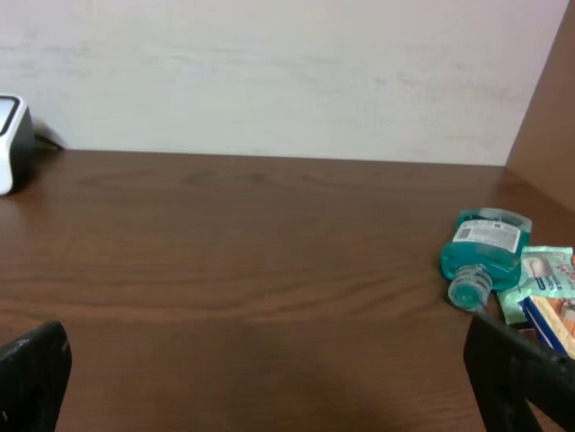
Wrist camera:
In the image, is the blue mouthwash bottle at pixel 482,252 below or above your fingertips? above
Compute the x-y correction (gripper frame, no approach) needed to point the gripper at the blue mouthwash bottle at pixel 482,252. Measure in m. 0.217 meters right / 0.123 meters down
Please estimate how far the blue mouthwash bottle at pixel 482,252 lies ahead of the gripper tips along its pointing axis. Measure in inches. 10.4 inches
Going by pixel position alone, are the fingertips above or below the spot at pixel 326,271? below
